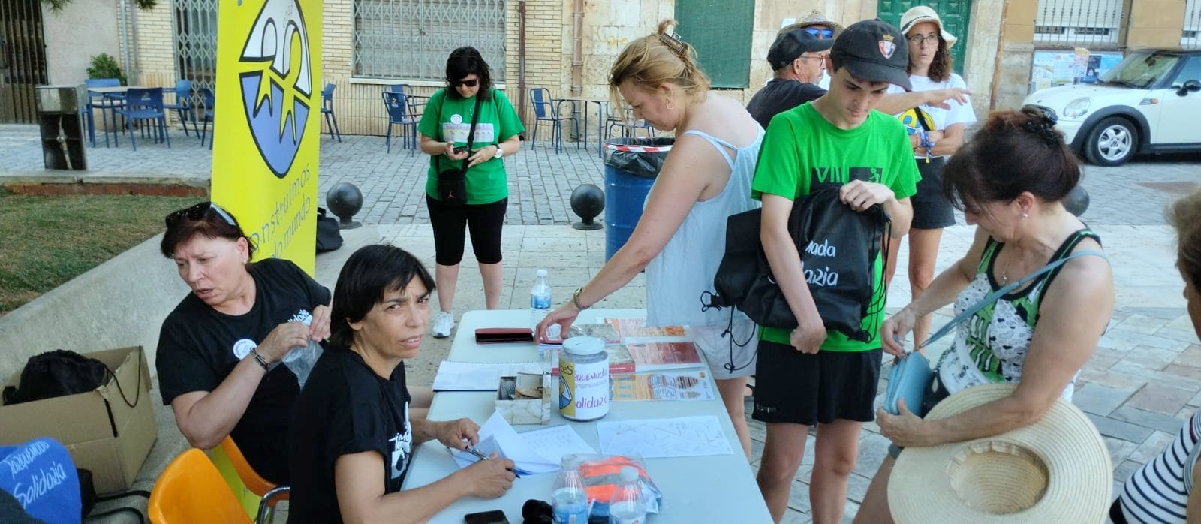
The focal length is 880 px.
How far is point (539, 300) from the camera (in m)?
3.238
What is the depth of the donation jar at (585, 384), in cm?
229.5
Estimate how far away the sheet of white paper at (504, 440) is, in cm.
214.8
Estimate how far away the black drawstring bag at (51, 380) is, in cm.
279.5
